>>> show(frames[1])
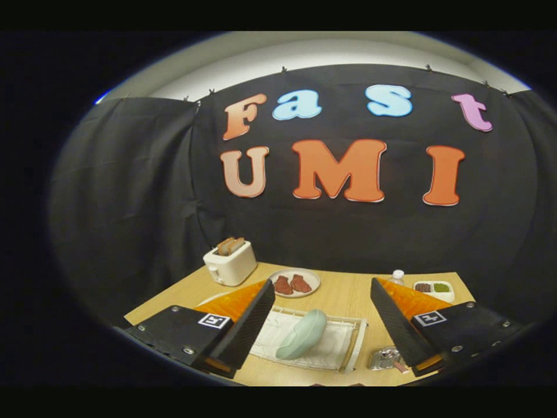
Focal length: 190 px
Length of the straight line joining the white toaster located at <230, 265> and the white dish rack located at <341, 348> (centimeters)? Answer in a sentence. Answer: distance from the white toaster located at <230, 265> to the white dish rack located at <341, 348> is roughly 45.4 centimeters
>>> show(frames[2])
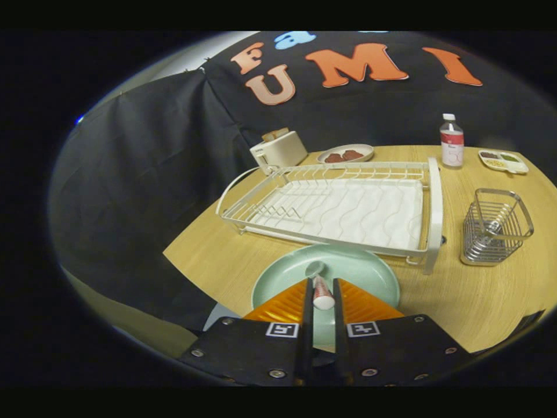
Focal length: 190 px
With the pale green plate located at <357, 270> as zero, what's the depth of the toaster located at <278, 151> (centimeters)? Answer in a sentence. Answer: Subtracting the depth of the pale green plate located at <357, 270> from that of the toaster located at <278, 151> gives 39.9 centimeters.
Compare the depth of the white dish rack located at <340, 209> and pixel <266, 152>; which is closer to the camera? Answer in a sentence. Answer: Between the white dish rack located at <340, 209> and pixel <266, 152>, the one that comes first in depth is the white dish rack located at <340, 209>.
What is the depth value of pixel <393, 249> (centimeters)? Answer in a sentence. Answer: From the viewpoint of this photo, pixel <393, 249> is 18.8 centimeters away.
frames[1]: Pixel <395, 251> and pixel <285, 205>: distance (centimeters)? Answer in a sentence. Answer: Pixel <395, 251> and pixel <285, 205> are 53.3 centimeters apart.
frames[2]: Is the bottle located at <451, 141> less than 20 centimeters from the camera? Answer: no
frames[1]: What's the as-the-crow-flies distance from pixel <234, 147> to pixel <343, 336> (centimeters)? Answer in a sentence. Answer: Between pixel <234, 147> and pixel <343, 336>, the distance is 99.3 centimeters.
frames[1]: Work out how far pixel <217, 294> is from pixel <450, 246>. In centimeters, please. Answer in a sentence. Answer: Between pixel <217, 294> and pixel <450, 246>, the distance is 96.8 centimeters.
